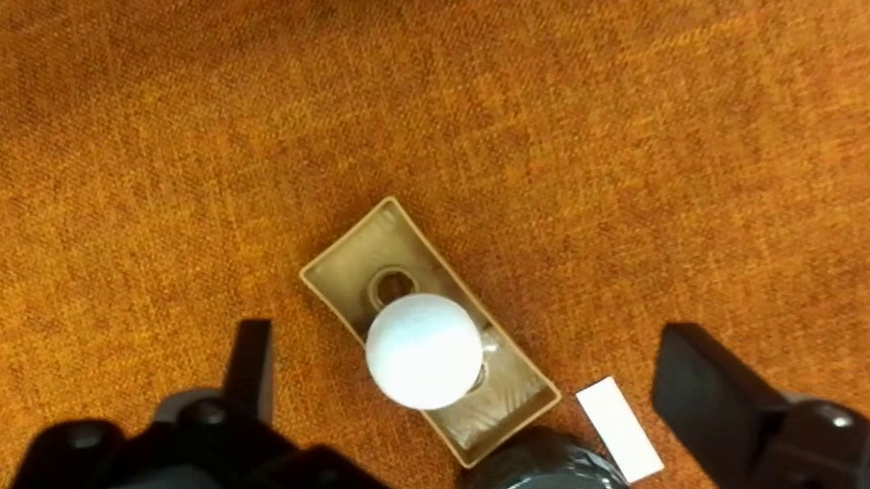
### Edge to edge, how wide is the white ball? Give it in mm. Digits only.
36

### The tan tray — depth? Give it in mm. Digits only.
243

